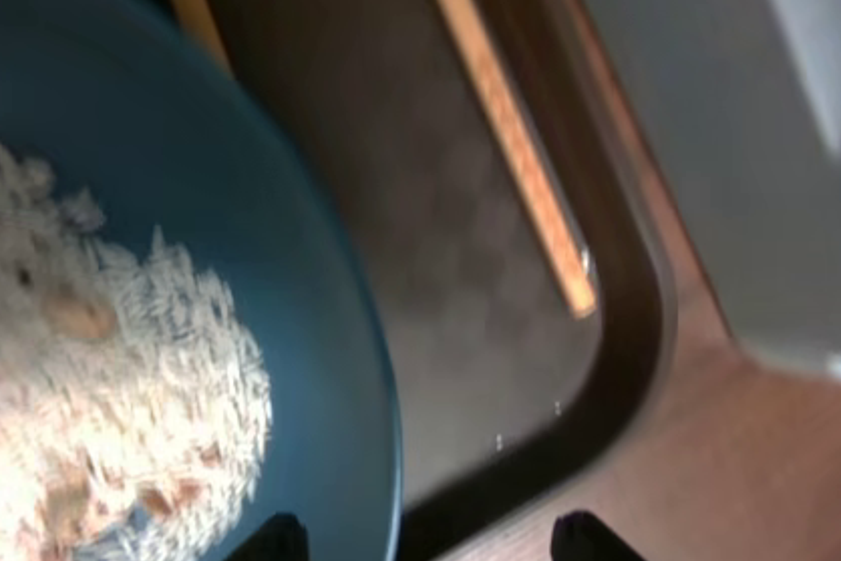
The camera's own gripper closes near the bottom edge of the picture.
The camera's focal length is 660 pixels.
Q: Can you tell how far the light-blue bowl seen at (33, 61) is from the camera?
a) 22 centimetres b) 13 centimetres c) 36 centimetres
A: b
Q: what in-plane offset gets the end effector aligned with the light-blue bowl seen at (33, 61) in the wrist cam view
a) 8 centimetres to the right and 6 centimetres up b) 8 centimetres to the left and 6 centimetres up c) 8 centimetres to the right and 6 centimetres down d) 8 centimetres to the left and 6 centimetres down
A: b
